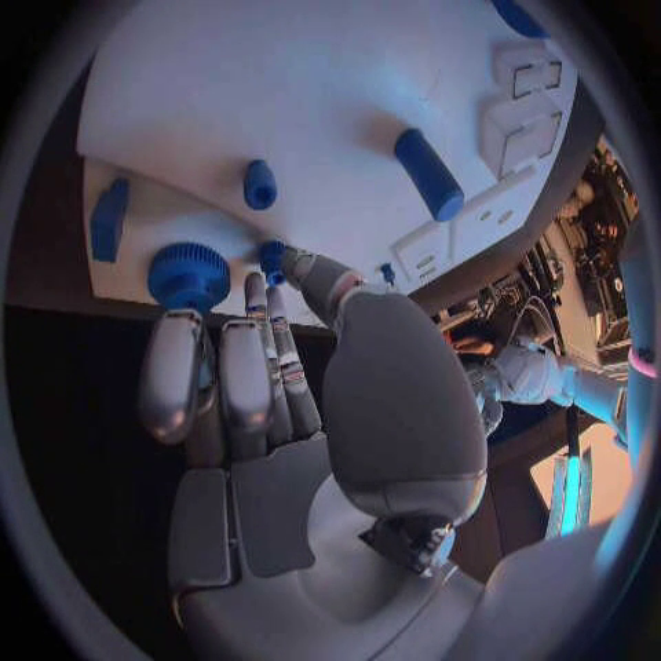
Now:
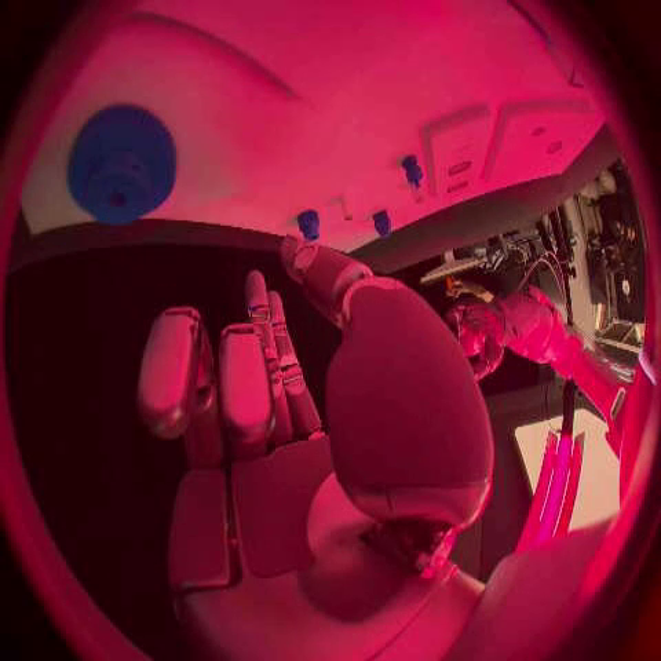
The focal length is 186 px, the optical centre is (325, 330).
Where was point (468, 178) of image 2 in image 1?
[435, 264]
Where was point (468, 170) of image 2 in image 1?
[433, 260]
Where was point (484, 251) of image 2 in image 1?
[476, 302]
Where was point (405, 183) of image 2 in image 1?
[385, 280]
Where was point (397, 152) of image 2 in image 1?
[374, 264]
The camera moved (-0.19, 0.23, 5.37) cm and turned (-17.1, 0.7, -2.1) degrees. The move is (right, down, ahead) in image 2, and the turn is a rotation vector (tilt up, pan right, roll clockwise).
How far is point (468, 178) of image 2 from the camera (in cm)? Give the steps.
In image 1: (435, 264)
Lens distortion: too large to triangulate
Estimated depth ≈ 13.5 cm
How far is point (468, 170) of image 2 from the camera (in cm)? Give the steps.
In image 1: (433, 260)
Lens distortion: too large to triangulate
Estimated depth ≈ 12.2 cm
